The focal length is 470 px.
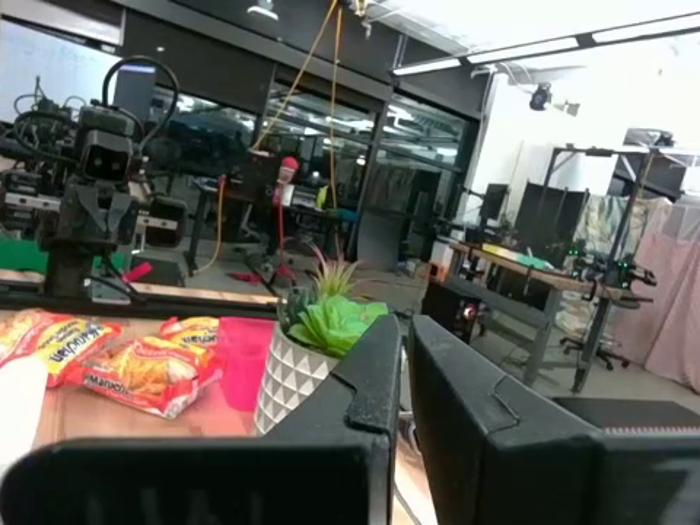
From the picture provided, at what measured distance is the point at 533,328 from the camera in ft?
12.553

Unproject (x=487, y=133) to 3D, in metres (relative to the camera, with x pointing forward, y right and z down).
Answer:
(5.362, 1.584, -1.479)

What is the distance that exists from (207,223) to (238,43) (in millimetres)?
1804

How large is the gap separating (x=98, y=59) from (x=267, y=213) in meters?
2.010

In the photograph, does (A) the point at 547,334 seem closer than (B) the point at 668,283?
Yes

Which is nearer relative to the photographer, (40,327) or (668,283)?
(40,327)

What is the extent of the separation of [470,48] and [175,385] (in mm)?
4980

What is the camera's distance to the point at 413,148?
5.450m

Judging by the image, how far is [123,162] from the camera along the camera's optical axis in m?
0.541

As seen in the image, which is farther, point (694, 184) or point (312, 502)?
point (694, 184)

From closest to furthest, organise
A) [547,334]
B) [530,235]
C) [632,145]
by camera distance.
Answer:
[547,334], [530,235], [632,145]

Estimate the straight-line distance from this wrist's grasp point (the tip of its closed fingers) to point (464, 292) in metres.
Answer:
3.988

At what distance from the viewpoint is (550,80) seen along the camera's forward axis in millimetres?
5092

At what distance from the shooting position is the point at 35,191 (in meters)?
0.508

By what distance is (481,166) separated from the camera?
5.386 meters

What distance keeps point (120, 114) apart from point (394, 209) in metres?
5.027

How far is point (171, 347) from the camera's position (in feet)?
1.869

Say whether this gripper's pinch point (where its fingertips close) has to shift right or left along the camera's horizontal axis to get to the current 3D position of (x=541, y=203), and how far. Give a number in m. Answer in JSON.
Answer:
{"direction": "right", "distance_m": 1.621}

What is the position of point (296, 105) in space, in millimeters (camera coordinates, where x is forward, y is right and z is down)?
(4966, -548, -1638)

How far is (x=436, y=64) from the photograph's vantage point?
17.069 ft

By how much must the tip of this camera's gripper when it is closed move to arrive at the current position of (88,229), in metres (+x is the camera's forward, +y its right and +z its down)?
(0.400, -0.290, -0.053)

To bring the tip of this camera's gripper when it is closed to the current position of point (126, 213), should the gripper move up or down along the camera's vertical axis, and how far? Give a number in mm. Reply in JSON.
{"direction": "up", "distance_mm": 72}

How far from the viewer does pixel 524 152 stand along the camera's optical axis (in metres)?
5.197

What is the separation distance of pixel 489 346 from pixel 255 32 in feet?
12.256

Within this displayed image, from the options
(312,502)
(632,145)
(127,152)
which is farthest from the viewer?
(632,145)

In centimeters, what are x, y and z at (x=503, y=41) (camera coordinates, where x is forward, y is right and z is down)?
(419.9, 139.2, -199.3)

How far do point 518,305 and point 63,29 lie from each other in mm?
4516
